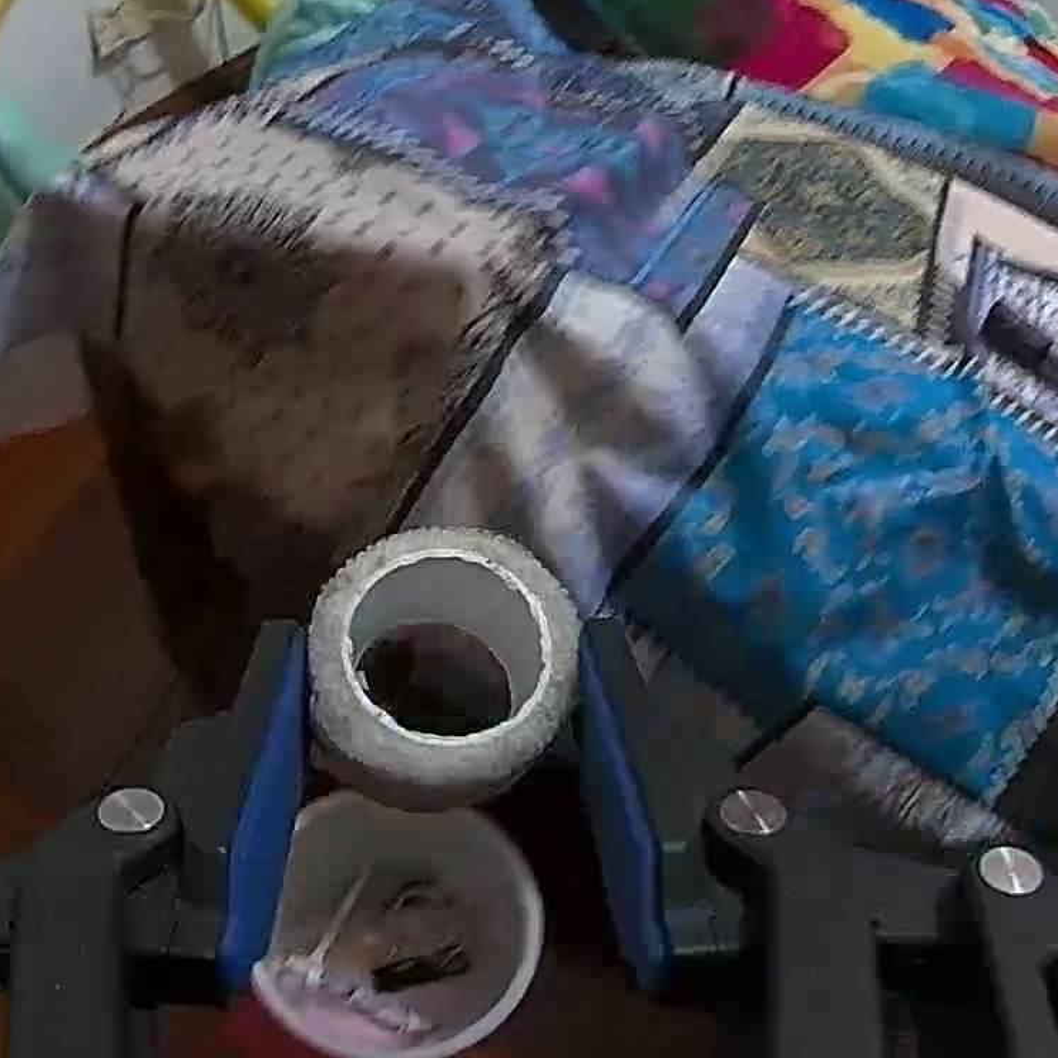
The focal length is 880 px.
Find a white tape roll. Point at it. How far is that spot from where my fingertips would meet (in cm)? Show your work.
Where the fingertips would meet: pixel (443, 654), depth ≈ 13.1 cm
White tape roll: pixel (479, 585), depth ≈ 11.8 cm
Forward = object depth - fingertip depth = 11.8 - 13.1 = -1.3 cm
Right of the fingertips ≈ 0.5 cm
Down from the fingertips ≈ -1.3 cm
Straight-line distance = sqrt(forward^2 + right^2 + down^2) = sqrt((-1.3)^2 + 0.5^2 + (-1.3)^2) = 1.9 cm
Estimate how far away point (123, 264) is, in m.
0.430
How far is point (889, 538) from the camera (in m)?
0.377
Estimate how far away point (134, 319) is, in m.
0.451
